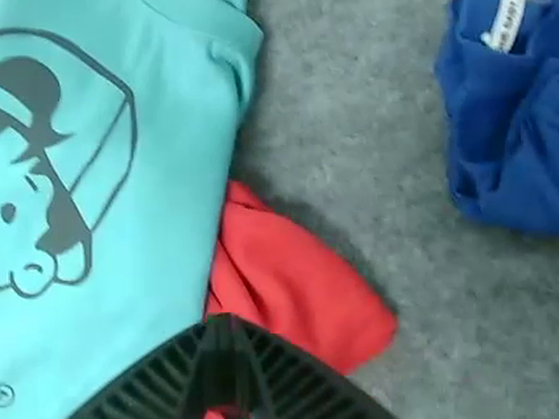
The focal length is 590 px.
| the teal printed cotton shirt @ column 21, row 215 range from camera | 272 mm |
| the crumpled red shirt @ column 297, row 293 depth estimate | 259 mm |
| measured distance the crumpled red shirt @ column 297, row 293 to the surface at column 514, row 310 | 103 mm |
| the surface at column 0, row 339 observed depth | 266 mm |
| point-to-point distance the surface at column 206, row 187–the teal printed cotton shirt @ column 21, row 215 | 88 mm |
| straight-line distance the surface at column 298, row 310 to the surface at column 0, row 339 | 136 mm |
